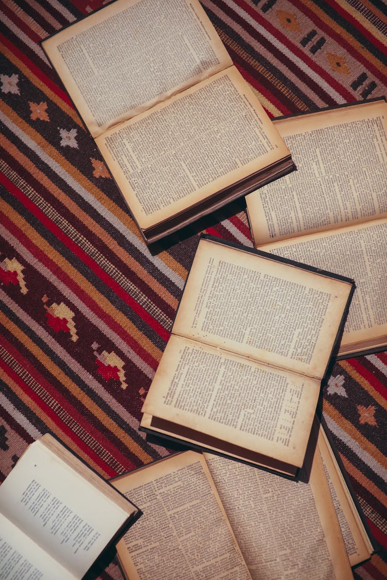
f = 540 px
- How far is the yellowed page near (191, 147) from me, looking through this camera? Round it.
- I'd say 0.74 meters.
- Checking: how far is the old book near (246, 355) from my camera right now? Round it.
- The camera is 0.73 meters from the old book near (246, 355).
- How much distance separates the camera from point (280, 186)? Round it.
- Somewhere near 0.77 meters.
- For this image, determine the depth of point (67, 263). Round it.
- 0.80 meters from the camera.
- How far back from the lens is point (17, 18)? Round it.
- I'd say 0.81 meters.
- is the camera less than 1 meter away from point (310, 229)
- yes
